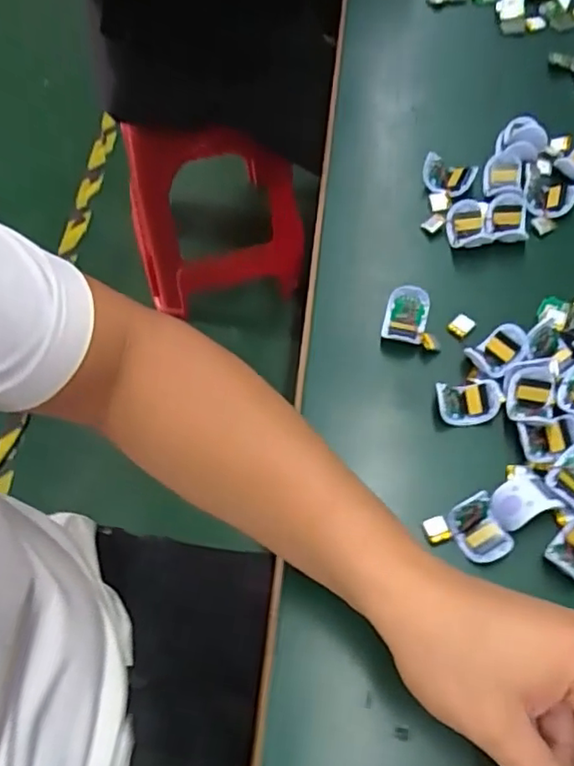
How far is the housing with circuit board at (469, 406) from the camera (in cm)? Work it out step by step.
Edges: (435, 400), (504, 400)
Real span ≈ 4.8 cm
Apparent span = 504 − 435 = 69 px
Focal length ≈ 610 px
Depth = focal length × real span ÷ apparent span = 610 × 4.8 ÷ 69 = 42.4 cm
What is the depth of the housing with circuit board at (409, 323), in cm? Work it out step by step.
Edges: (410, 285), (410, 347)
Real span ≈ 4.6 cm
Apparent span = 347 − 285 = 62 px
Depth = focal length × real span ÷ apparent span = 610 × 4.6 ÷ 62 = 45.3 cm
